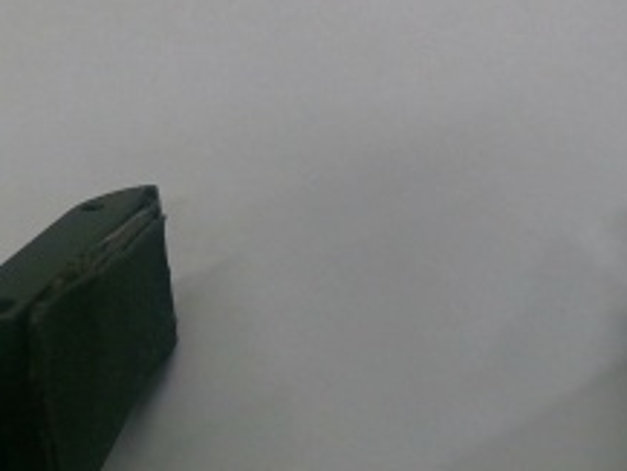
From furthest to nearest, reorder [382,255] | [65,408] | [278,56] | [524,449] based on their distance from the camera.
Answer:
[278,56]
[382,255]
[524,449]
[65,408]

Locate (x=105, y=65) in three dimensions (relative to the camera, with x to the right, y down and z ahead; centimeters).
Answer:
(-4.4, -3.7, 14.1)

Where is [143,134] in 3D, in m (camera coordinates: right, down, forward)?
(-0.033, -0.020, 0.128)

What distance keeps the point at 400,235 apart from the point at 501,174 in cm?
2.4

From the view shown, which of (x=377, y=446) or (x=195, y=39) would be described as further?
(x=195, y=39)

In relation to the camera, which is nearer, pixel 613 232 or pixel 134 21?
pixel 613 232

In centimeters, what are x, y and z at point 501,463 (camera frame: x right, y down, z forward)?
(2.7, 3.3, 8.7)

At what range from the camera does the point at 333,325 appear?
0.101m

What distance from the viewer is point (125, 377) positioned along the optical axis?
78mm

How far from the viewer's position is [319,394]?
3.74 inches

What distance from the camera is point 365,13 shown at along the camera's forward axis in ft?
0.480

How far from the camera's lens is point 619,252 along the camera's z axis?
0.105 meters

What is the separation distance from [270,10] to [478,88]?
2.09 inches

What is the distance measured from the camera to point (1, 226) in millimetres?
117

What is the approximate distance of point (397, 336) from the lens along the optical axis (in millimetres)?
99

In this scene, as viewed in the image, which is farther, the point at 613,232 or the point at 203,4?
the point at 203,4

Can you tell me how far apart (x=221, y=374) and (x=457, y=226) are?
4.8 cm

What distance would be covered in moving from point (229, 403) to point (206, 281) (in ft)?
0.072

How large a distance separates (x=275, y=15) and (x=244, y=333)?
0.265 ft

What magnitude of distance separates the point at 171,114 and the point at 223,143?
0.046 ft

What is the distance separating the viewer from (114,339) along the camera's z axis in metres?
0.075

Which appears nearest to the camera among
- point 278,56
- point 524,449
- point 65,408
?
point 65,408

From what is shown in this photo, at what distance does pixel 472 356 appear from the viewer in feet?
0.317
